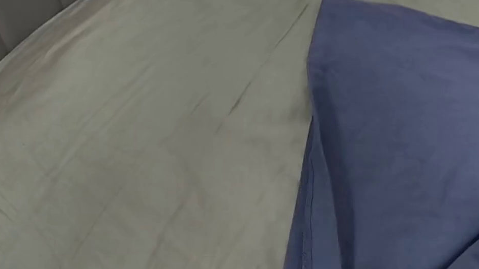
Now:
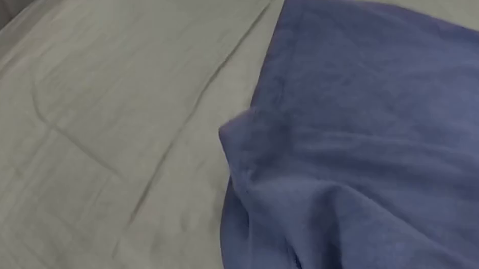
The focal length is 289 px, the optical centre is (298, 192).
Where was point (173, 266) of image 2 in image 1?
[266, 140]
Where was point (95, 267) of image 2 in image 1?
[200, 144]
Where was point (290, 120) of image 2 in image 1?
[337, 67]
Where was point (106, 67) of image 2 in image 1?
[187, 36]
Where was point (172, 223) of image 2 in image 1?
[263, 117]
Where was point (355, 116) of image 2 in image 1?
[378, 68]
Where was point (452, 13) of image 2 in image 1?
[445, 14]
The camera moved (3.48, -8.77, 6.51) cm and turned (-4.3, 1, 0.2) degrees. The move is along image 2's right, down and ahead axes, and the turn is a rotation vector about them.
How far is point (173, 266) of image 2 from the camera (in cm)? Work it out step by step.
Match in image 1: (266, 140)
Lens distortion: too large to triangulate
Depth by eye ~ 13.0 cm
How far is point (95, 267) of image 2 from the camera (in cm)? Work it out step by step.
Match in image 1: (200, 144)
Lens distortion: too large to triangulate
Depth by eye ~ 12.5 cm
